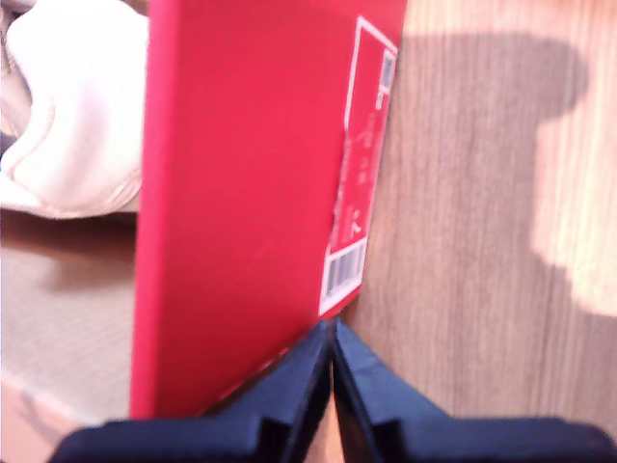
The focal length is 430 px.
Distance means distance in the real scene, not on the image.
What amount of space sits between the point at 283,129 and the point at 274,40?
0.017 m

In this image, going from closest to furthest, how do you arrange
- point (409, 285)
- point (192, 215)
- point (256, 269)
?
point (192, 215) < point (256, 269) < point (409, 285)

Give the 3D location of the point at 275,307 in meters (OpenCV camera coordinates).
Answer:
(-0.011, 0.016, 0.105)

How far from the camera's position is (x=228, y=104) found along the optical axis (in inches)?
2.85

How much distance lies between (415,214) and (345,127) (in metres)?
0.058

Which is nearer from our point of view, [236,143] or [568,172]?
[236,143]

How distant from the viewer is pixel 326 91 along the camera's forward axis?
10.4 centimetres

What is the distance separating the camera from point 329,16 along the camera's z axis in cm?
9.6

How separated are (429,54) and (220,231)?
0.116 metres

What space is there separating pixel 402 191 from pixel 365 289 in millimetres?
43

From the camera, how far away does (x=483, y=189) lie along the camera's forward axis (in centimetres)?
15.4

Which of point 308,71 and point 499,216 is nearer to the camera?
point 308,71

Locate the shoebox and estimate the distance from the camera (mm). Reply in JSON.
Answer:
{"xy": [241, 193], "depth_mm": 82}

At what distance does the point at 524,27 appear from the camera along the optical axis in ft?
0.467

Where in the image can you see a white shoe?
(77, 116)

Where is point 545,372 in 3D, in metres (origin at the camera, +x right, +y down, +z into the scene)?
(0.079, 0.046, 0.153)

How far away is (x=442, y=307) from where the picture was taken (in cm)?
16.6

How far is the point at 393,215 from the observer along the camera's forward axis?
169mm

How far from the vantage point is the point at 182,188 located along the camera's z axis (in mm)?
67
